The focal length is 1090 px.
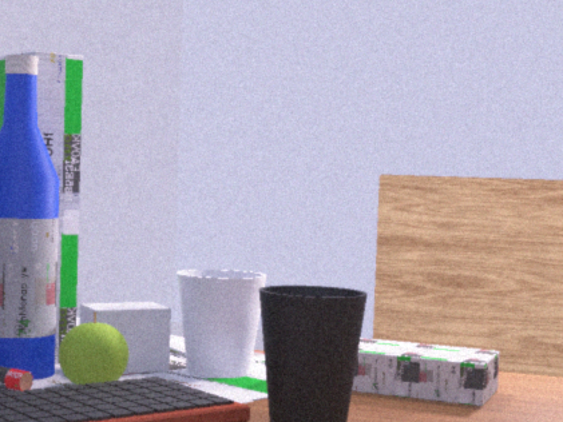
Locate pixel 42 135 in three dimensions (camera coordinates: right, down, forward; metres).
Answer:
(-0.235, -0.074, 1.060)

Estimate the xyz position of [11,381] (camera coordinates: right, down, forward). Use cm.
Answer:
(-23.6, 14.9, 93.8)

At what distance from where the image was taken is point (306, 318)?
2.673 ft

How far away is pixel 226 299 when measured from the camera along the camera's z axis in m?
1.037

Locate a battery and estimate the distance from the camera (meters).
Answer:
(0, 377), 0.945 meters

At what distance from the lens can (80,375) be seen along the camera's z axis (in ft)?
3.116

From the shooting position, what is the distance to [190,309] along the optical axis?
41.31 inches

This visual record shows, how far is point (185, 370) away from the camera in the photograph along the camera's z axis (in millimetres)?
1080

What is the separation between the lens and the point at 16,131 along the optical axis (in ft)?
3.270

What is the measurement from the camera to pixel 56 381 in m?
0.996

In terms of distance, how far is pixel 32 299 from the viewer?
39.00 inches
